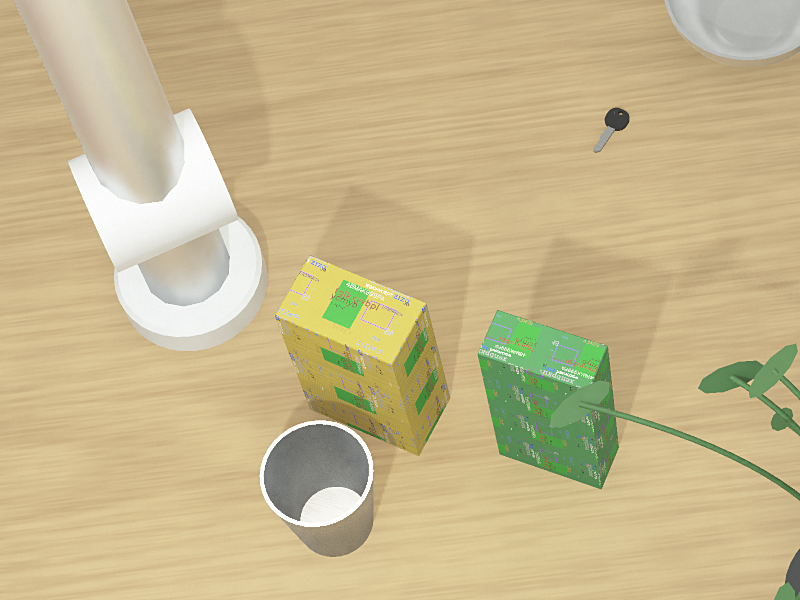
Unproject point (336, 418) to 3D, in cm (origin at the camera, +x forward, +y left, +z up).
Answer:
(194.8, 5.1, -9.5)

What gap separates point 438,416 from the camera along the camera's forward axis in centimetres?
193.8

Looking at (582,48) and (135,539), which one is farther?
(582,48)

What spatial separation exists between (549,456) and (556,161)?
0.28 metres

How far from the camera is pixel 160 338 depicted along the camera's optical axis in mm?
1982

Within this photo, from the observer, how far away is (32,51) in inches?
84.64

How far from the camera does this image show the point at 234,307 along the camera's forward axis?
197.1 centimetres

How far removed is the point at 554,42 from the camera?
6.850 ft

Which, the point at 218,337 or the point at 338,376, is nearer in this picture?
the point at 338,376

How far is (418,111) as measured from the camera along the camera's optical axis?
6.803 feet

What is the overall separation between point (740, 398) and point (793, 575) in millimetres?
210

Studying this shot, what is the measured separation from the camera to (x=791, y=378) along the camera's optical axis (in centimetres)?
192.2

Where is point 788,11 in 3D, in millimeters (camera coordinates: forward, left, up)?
(2067, -329, 244)

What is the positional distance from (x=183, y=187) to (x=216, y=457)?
9.50 inches

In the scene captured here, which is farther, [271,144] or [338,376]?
[271,144]

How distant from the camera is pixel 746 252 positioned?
77.79 inches

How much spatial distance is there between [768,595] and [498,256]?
0.36 meters
